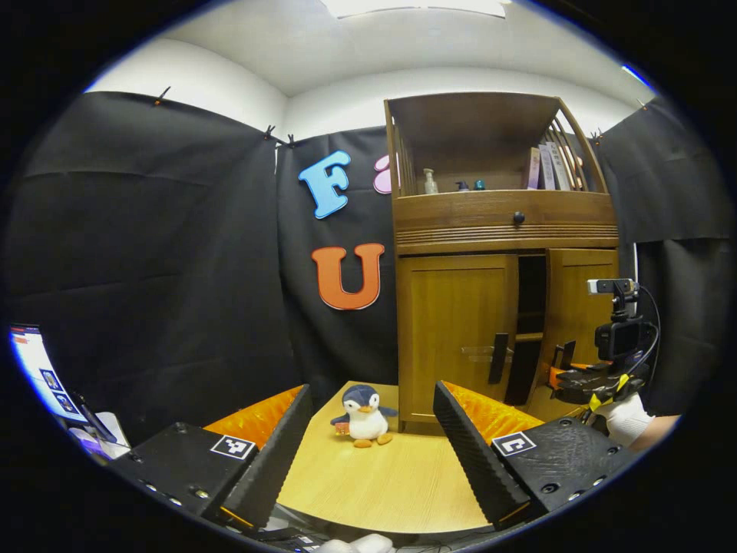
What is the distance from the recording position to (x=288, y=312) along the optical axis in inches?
41.63

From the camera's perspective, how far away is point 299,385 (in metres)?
1.008

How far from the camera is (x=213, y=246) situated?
0.763 m

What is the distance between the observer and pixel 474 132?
0.679 metres

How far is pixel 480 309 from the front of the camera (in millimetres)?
493

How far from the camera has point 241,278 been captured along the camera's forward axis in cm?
85.9

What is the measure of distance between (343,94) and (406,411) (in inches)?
81.43

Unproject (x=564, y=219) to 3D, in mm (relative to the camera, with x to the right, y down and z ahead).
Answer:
(435, -148, 405)

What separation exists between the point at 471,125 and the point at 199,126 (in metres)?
1.045

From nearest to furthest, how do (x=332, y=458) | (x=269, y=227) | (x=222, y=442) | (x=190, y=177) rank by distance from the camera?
(x=222, y=442)
(x=332, y=458)
(x=190, y=177)
(x=269, y=227)

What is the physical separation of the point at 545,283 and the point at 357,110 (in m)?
1.546

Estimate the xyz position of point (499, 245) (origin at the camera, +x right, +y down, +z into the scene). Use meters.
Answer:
(0.280, -0.077, 0.470)

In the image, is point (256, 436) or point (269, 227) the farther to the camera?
point (269, 227)

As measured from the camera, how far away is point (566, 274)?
40.3 cm

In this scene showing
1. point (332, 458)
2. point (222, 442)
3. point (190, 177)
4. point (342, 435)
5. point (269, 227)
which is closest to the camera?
point (222, 442)

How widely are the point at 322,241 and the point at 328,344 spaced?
51.8 cm

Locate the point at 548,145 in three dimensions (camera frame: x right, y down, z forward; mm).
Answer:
(589, -498, 535)

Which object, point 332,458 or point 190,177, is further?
point 190,177

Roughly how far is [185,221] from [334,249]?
624mm

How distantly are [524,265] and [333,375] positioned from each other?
97.9 centimetres

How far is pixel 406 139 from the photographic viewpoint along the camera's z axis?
725 mm

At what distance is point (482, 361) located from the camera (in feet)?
1.629

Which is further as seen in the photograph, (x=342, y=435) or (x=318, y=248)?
(x=318, y=248)
